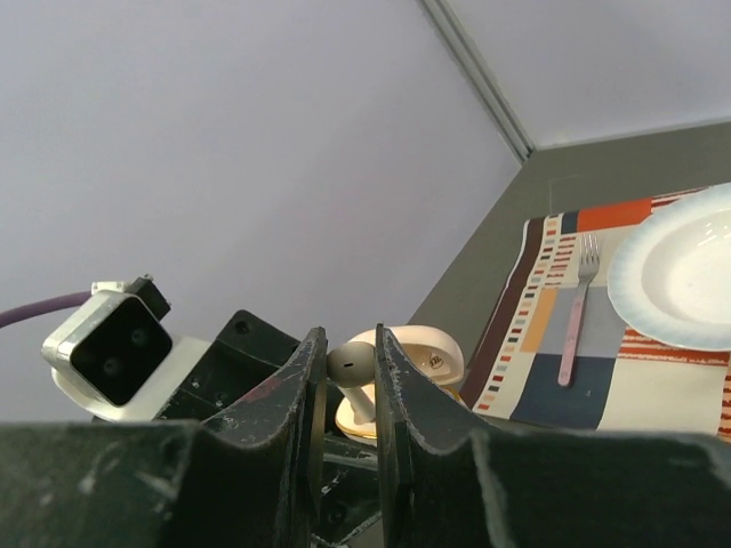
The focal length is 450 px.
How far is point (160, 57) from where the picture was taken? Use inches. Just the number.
22.3
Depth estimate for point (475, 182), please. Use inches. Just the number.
33.7
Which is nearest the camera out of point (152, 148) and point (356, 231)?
point (152, 148)
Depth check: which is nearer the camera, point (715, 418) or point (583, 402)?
point (715, 418)
